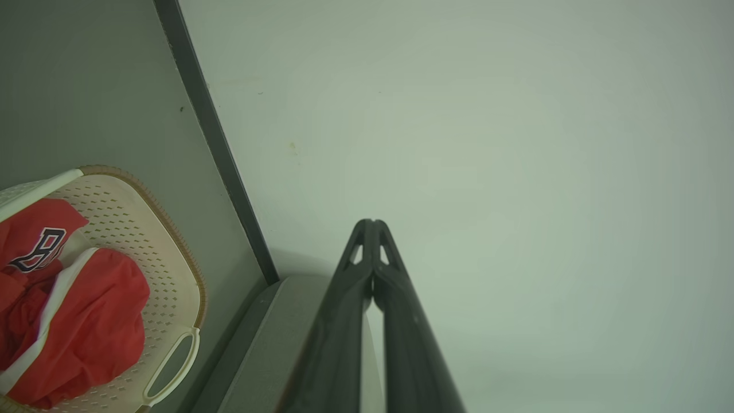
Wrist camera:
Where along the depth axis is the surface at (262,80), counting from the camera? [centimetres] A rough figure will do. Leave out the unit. 54
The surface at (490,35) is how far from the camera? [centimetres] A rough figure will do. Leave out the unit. 46
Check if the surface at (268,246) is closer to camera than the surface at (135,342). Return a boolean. false
